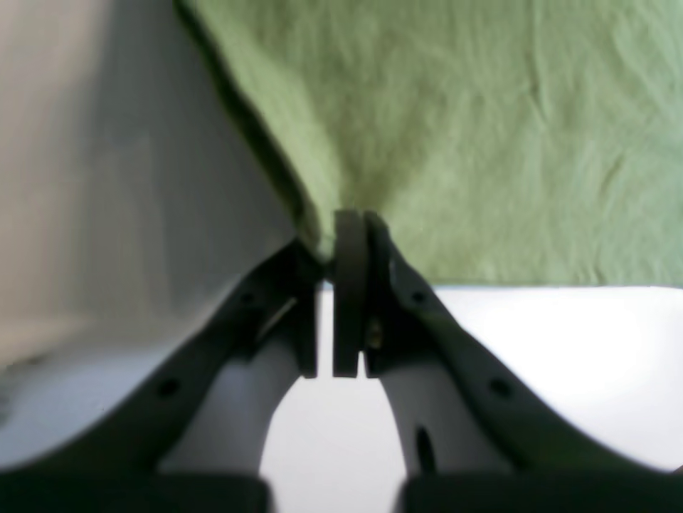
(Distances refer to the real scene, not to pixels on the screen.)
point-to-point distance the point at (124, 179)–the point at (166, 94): 0.028 meters
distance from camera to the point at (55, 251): 0.095 meters
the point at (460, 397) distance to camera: 0.062 meters
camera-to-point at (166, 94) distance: 0.111 meters
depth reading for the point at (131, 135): 0.105 meters
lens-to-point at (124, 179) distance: 0.103 meters
